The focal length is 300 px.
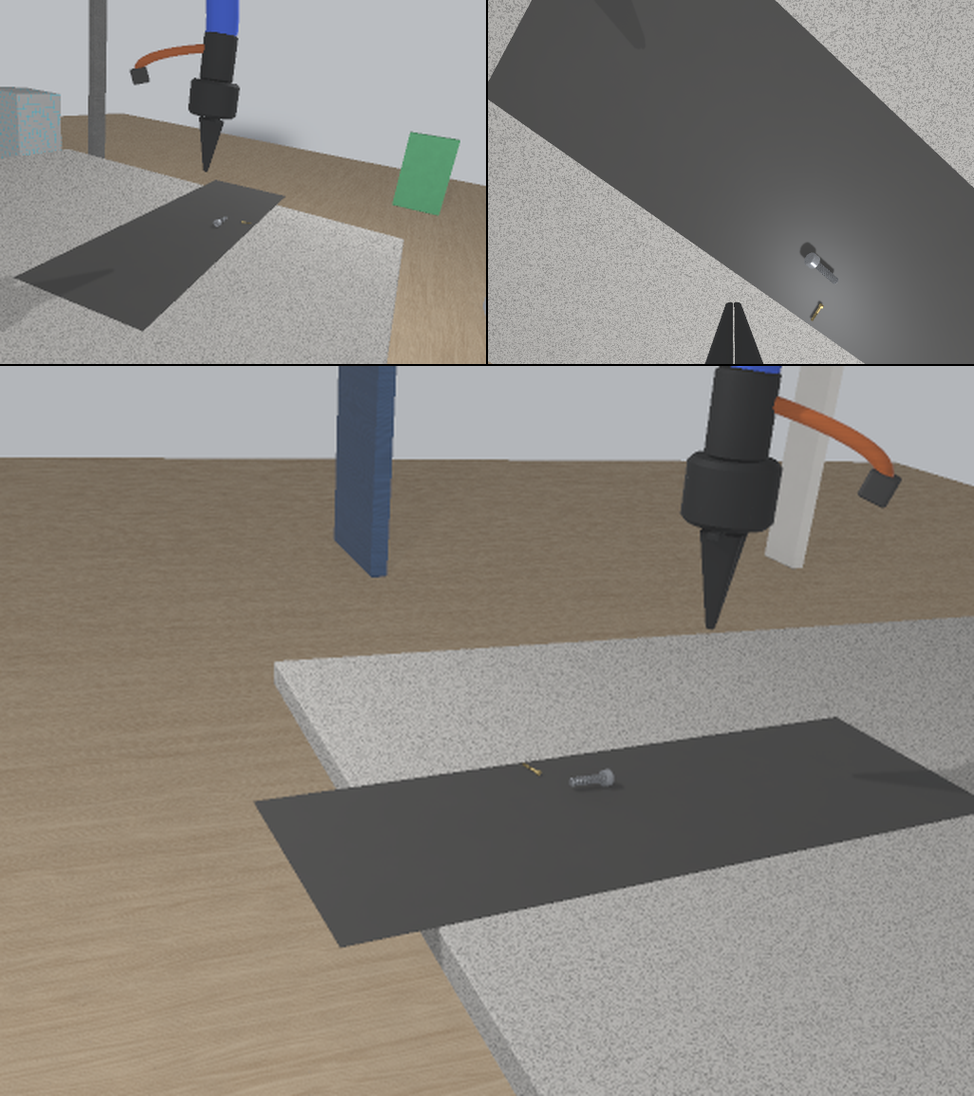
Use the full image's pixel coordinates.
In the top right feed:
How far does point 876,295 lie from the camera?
1.084 ft

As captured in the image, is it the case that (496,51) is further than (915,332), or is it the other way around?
(915,332)

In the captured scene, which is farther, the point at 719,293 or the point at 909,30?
the point at 719,293

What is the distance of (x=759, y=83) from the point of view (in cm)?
26.5

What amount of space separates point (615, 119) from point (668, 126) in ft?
0.16

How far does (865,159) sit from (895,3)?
132mm

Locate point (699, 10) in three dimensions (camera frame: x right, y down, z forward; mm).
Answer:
(-26, -143, 248)

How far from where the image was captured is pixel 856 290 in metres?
0.33

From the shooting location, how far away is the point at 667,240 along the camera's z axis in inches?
12.26

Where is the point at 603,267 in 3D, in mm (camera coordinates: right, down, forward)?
(-138, 93, 322)

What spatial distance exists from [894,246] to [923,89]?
15.8 centimetres

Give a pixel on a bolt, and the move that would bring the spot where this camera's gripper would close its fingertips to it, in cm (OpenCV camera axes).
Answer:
[813,263], offset (8.3, 1.3, 13.7)

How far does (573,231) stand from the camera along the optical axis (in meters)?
0.31

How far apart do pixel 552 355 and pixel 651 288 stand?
0.519 ft

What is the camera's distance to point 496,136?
280 mm

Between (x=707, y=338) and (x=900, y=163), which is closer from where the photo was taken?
(x=900, y=163)

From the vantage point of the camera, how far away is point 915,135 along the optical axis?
278mm

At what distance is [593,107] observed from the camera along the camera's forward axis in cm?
27.2
